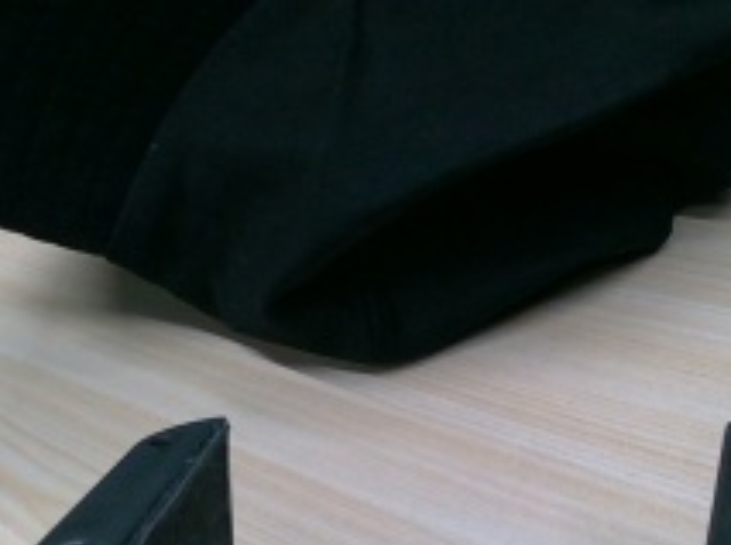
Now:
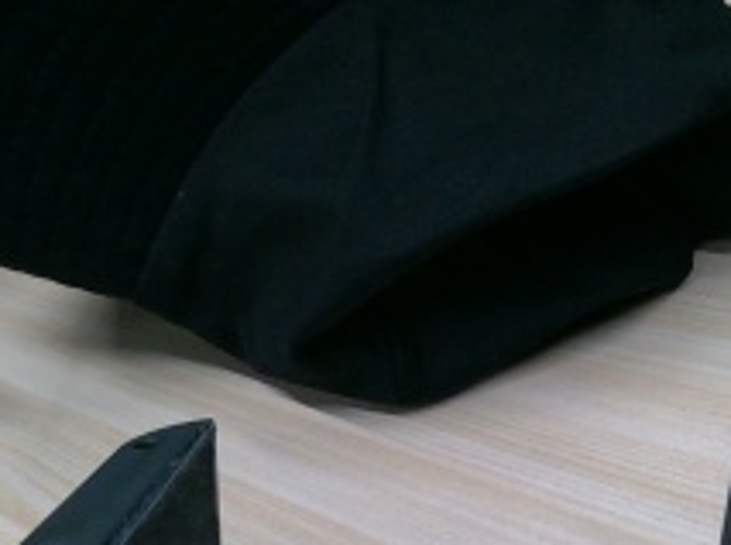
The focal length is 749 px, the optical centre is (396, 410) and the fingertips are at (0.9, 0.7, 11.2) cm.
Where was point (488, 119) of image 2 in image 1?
[465, 71]
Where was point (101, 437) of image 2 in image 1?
[77, 398]
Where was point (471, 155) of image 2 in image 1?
[448, 107]
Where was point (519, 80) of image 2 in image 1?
[497, 33]
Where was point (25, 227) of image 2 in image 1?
out of view
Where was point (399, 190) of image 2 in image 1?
[375, 141]
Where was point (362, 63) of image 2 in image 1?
[337, 12]
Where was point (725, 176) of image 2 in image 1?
[704, 138]
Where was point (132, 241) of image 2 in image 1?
[104, 194]
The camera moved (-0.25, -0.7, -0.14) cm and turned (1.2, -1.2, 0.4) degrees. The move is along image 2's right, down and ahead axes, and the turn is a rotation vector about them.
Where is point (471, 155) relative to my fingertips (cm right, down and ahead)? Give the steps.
Match in image 1: (448, 107)
Lens distortion: small
Corrected for the turn = (448, 107) rotated by (-1.2, 1.2, -0.4) degrees = (461, 124)
Shift in y = 124 - 155 = -31 px
Pixels from centre = 124 - 410 = -286 px
Depth = (focal length * move down - pixels from centre * move ahead) / shift = (749 * (-0.7) - (-286) * (-0.14)) / (-31) = (-524.3 - 40.04) / (-31) = -564.34 / (-31) = 18.2 cm
Right of the camera = (x - centre x) * depth / focal length = (471 - 396) * 18.2 / 749 = 1.8 cm
Down from the camera = (y - centre y) * depth / focal length = (155 - 410) * 18.2 / 749 = -6.2 cm
Offset = (right, down, depth) - fingertips = (1.8, -6.2, 18.2) - (0.9, 0.7, 11.2) = (0.9, -6.9, 7.0) cm
Would closing now pinch that exact spot? no
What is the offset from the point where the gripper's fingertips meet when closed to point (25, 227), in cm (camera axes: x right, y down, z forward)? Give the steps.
Match in image 1: out of view, so can't triangulate
Depth by eye: about 20.3 cm
Right of the camera = (x - centre x) * depth / focal length = (25 - 396) * 20.3 / 749 = -10.1 cm
Down from the camera = (y - centre y) * depth / focal length = (227 - 410) * 20.3 / 749 = -5.0 cm
Offset = (right, down, depth) - fingertips = (-10.1, -5.0, 20.3) - (0.9, 0.7, 11.2) = (-11.0, -5.7, 9.1) cm
Would closing now pinch that exact spot? no
